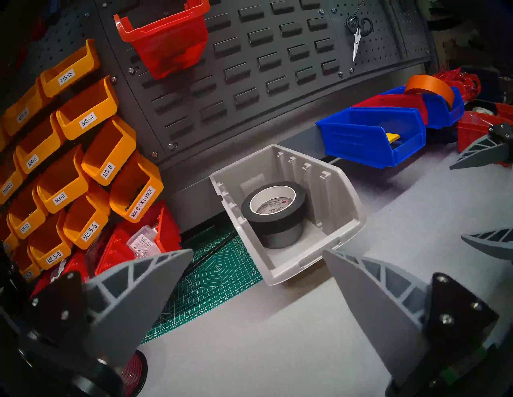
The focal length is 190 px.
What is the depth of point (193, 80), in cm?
33.7
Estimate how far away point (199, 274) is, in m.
0.387
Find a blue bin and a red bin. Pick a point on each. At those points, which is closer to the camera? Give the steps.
Blue bin: at (355, 131), depth ~ 33.3 cm
Red bin: at (170, 44), depth ~ 19.2 cm
Compare the depths: 19.2 < 33.3
Closer to the camera: red bin
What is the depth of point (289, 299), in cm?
27.4
